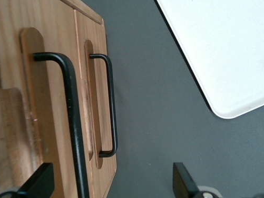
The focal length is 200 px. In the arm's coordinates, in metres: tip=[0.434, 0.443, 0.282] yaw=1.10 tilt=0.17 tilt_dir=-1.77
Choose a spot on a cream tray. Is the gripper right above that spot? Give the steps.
Cream tray: pixel (227, 38)
Where the gripper would land: (141, 97)
Gap right in the image ≈ 0.169 m
Gap up in the image ≈ 0.121 m
Image right, in the arm's axes = (cos(yaw), sin(yaw)) = (cos(1.10), sin(1.10)) = (0.454, 0.891)
Image up, in the arm's axes = (-sin(yaw), cos(yaw)) = (-0.891, 0.454)
Move = gap right × image right + gap up × image up = 0.169 × (0.454, 0.891) + 0.121 × (-0.891, 0.454) = (-0.031, 0.206) m
New position = tip + move = (0.434, 0.443) + (-0.031, 0.206) = (0.403, 0.649) m
Distance to move = √((-0.031)² + 0.206²) = 0.208 m
Lined up (within 0.02 m)? 0.208 ≥ 0.02, so no
